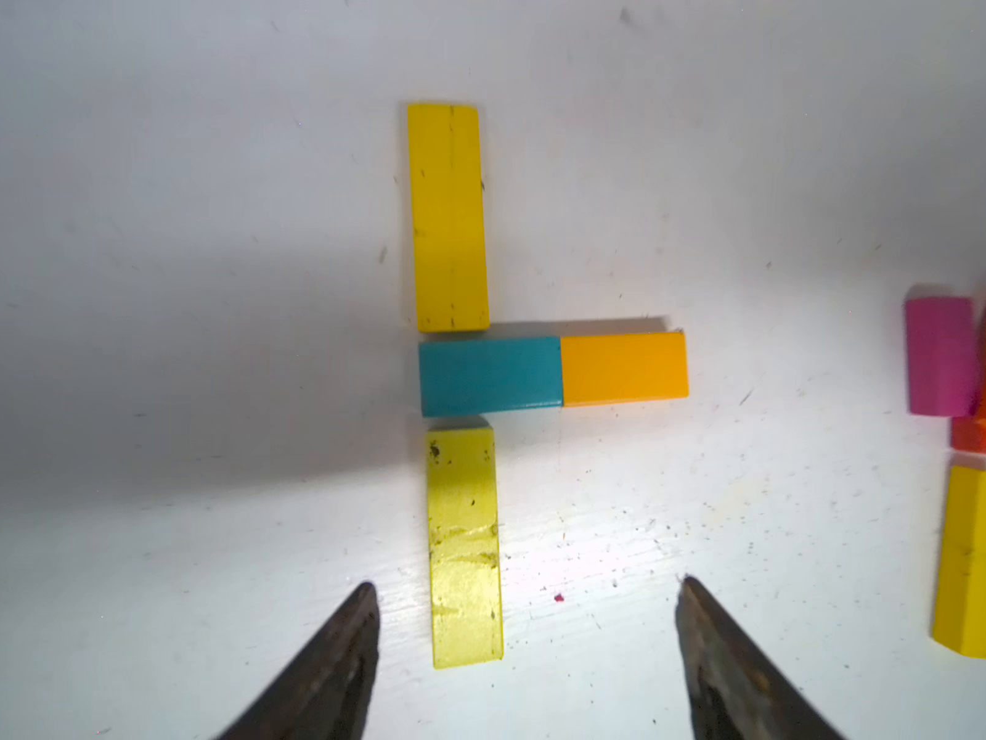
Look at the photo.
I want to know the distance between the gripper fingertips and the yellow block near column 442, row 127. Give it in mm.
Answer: 167 mm.
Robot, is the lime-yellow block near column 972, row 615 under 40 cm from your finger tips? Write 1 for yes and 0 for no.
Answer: 1
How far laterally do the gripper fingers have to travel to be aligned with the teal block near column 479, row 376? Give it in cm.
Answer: Left by 1.8 cm.
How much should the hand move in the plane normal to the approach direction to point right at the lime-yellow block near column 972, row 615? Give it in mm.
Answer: Right by 233 mm, then down by 118 mm.
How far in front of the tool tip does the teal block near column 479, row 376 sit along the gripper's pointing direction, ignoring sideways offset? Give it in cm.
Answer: 8.9 cm.
